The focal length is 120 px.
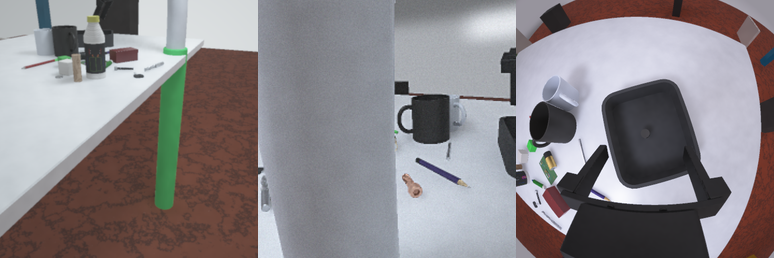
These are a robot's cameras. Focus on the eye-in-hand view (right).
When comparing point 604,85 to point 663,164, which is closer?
point 663,164

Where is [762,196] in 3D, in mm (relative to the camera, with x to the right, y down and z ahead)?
(1522, 897, 764)

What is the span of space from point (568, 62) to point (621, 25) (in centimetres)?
23.8

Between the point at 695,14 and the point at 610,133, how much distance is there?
2.48m

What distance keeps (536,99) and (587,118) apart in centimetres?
28.4

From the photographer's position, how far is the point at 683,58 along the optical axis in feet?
0.90

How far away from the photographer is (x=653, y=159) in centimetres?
24.1

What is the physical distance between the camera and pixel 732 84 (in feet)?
0.83

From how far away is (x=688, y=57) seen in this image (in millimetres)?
273

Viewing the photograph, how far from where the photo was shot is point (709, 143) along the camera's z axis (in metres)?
0.24

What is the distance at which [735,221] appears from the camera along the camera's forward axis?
0.647 feet

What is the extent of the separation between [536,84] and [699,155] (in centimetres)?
60.9

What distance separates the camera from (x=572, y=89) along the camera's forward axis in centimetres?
24.6

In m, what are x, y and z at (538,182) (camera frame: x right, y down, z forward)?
(-0.358, 0.178, 0.246)

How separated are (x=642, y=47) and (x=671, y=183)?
375mm

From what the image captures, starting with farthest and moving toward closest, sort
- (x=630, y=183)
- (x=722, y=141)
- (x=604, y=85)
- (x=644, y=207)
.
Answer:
1. (x=604, y=85)
2. (x=722, y=141)
3. (x=630, y=183)
4. (x=644, y=207)

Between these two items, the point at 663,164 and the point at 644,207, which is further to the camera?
the point at 663,164

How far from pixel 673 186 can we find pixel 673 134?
0.385 feet

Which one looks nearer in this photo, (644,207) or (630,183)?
(644,207)

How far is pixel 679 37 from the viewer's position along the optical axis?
287mm

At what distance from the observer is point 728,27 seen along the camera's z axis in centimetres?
113.7

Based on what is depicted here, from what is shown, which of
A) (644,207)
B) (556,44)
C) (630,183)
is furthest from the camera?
(556,44)

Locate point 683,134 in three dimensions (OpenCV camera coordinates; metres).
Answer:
(0.084, 0.011, 0.243)
